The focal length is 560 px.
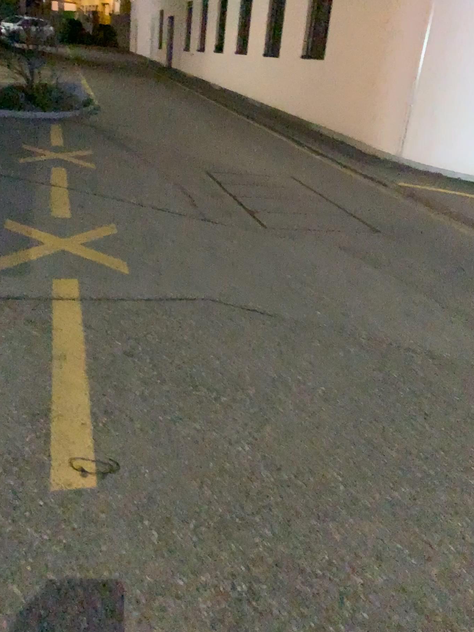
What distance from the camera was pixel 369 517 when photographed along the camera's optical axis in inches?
76.9

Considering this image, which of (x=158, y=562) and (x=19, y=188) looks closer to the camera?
(x=158, y=562)

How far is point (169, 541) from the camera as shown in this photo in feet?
5.71

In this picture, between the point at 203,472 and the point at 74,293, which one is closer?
the point at 203,472

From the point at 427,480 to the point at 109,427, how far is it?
1.25 meters

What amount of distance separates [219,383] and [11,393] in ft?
2.95

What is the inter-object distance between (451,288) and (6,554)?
3597 mm

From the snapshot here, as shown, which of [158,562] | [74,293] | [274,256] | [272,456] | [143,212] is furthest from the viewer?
[143,212]

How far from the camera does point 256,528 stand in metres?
1.84

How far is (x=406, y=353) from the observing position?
316 centimetres

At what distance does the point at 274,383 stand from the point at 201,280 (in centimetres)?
121

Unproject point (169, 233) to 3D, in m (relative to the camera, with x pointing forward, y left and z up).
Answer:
(4.41, 0.53, 0.66)

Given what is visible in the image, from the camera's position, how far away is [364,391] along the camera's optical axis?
273cm

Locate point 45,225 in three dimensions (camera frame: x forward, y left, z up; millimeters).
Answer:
(4196, 1439, 684)

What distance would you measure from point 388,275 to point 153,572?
10.5 ft

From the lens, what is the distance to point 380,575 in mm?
1742

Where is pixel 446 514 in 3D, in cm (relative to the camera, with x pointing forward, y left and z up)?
(203, -75, -71)

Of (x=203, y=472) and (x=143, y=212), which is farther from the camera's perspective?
(x=143, y=212)

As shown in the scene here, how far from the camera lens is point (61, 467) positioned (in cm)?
196

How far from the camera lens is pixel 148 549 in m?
1.70

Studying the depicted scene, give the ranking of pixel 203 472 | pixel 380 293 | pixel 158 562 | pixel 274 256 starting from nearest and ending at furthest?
pixel 158 562, pixel 203 472, pixel 380 293, pixel 274 256

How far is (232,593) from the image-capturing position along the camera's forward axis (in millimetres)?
1613

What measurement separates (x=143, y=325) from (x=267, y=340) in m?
0.67
